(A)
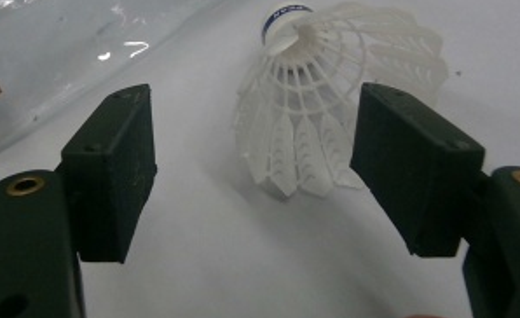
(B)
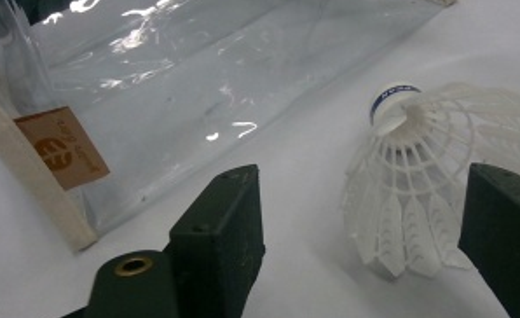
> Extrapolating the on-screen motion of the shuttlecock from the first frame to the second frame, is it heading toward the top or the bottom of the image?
the bottom
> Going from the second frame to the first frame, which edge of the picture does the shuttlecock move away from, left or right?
right
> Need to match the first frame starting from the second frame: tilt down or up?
down
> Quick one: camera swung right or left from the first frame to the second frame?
left
